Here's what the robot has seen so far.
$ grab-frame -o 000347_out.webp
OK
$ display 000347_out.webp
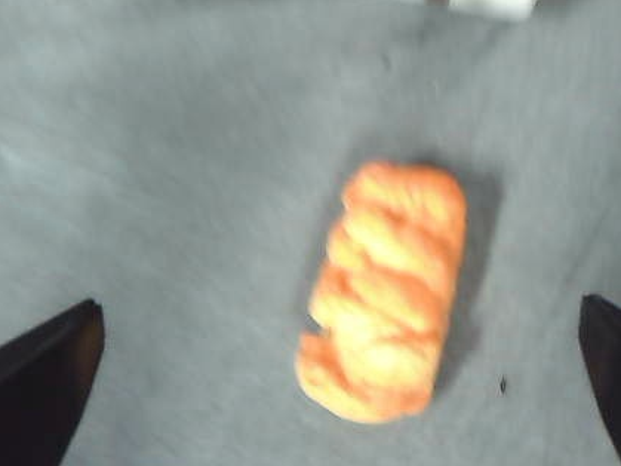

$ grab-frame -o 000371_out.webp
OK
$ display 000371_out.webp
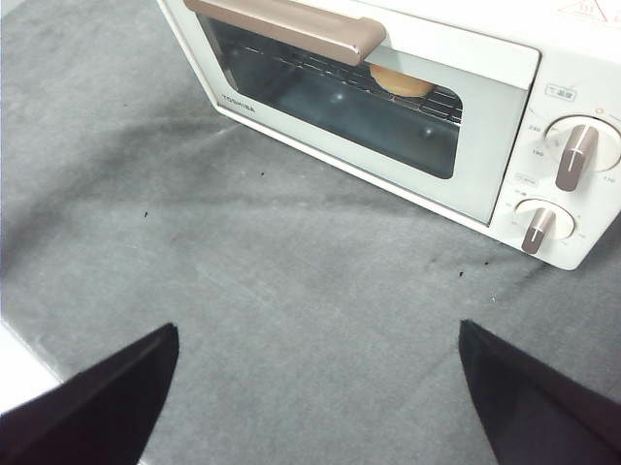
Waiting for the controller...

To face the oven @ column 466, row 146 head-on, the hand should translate 0.09 m right and 0.02 m up.
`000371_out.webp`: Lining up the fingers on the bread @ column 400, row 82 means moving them 0.06 m right and 0.06 m up.
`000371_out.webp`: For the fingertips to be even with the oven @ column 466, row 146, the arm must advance 0.18 m.
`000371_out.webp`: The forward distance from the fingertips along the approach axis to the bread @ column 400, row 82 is 0.23 m.
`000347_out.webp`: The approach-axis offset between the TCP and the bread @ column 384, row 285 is 0.13 m.
